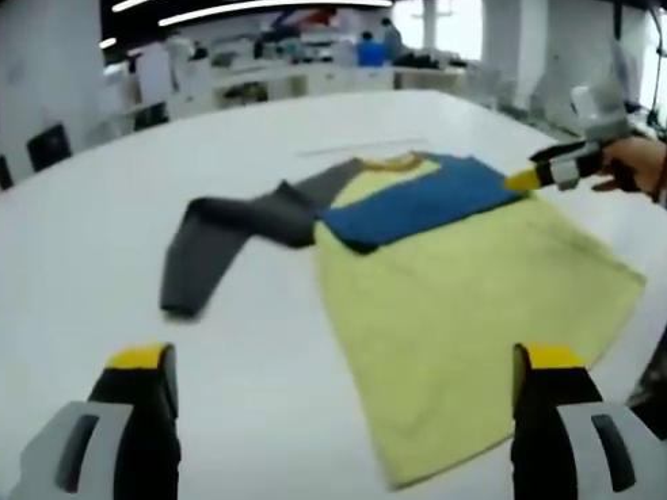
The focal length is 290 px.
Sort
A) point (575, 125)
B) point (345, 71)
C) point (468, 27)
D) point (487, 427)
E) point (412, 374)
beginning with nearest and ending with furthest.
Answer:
point (487, 427)
point (412, 374)
point (345, 71)
point (575, 125)
point (468, 27)

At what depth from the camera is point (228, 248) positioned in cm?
30.7

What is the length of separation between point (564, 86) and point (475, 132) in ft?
14.366

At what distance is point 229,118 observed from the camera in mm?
814

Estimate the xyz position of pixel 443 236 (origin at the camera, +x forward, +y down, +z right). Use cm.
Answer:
(30.4, -1.4, 12.3)

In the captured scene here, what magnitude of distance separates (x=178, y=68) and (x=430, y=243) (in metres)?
2.328

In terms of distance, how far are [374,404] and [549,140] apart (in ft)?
2.784

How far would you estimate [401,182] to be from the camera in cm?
39.6

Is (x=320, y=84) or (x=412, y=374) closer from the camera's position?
(x=412, y=374)

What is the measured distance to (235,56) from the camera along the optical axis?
481.5cm

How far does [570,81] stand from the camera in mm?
2667

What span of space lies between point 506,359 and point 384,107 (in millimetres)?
813

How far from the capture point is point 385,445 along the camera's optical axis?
0.493 feet

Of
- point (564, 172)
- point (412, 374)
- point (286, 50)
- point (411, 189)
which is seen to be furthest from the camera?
point (286, 50)

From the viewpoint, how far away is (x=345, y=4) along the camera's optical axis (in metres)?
4.581

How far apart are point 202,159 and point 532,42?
181.52 inches

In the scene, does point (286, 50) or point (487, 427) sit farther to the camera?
point (286, 50)

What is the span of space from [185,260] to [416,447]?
27.9 cm

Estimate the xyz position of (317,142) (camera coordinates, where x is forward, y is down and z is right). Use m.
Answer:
(0.559, -0.217, -0.033)

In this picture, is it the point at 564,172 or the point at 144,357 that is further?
the point at 564,172

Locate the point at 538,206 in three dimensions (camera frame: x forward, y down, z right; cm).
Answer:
(34.3, -5.8, 30.2)

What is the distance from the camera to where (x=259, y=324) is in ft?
0.756

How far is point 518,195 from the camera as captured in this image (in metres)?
0.363
